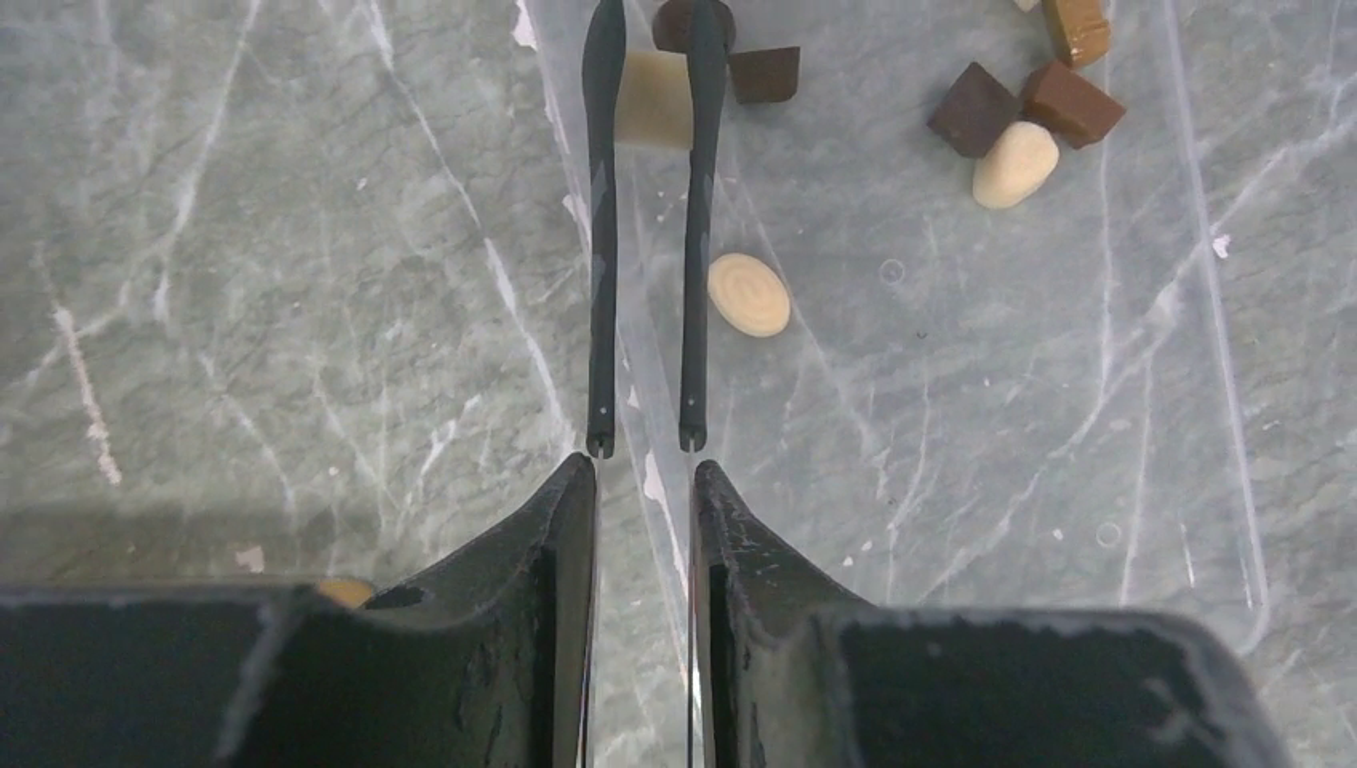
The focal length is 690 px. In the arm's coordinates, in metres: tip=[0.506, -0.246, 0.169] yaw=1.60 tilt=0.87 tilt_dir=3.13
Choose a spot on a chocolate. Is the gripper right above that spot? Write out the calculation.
Chocolate: at (976, 111)
Where the gripper would land: (649, 421)
Offset right in the image ≈ 0.128 m
Offset up in the image ≈ 0.123 m
Image right, in the arm's axes = (cos(yaw), sin(yaw)) = (cos(1.60), sin(1.60)) = (-0.029, 1.000)
Image up, in the arm's axes = (-sin(yaw), cos(yaw)) = (-1.000, -0.029)
Move = offset right * image right + offset up * image up = 0.128 * (-0.029, 1.000) + 0.123 * (-1.000, -0.029) = (-0.127, 0.124) m
Target = tip + move = (0.506, -0.246) + (-0.127, 0.124) = (0.379, -0.122) m
Distance to move = sqrt((-0.127)^2 + 0.124^2) = 0.177 m
Lined up (within 0.02 m)? 0.177 >= 0.02, so no
